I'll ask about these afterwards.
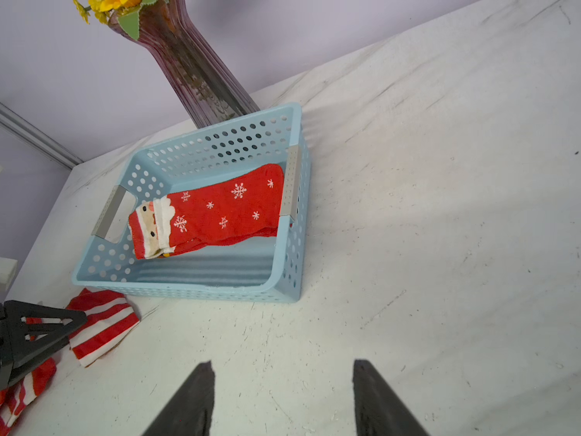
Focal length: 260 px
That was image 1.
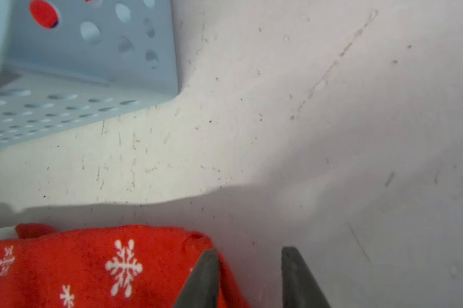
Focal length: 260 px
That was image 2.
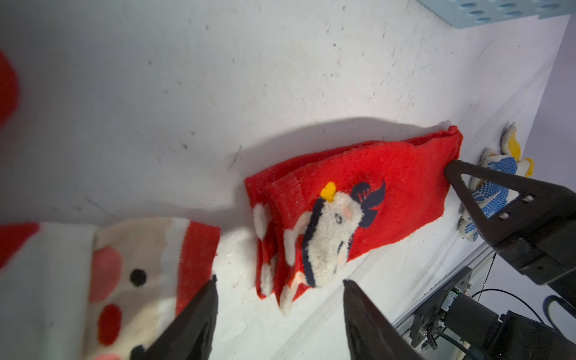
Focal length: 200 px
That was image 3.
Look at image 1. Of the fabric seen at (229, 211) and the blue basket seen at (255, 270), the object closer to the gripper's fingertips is the blue basket.
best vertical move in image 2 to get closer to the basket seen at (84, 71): up
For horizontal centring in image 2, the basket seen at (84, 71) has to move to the right.
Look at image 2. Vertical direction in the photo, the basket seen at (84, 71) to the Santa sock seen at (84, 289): down.
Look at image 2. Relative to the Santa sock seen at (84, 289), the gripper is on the right.
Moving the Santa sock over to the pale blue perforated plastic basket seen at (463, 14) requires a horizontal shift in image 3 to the right.
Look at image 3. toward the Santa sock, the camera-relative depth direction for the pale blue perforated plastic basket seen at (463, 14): closer
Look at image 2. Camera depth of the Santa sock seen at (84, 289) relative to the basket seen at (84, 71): farther.
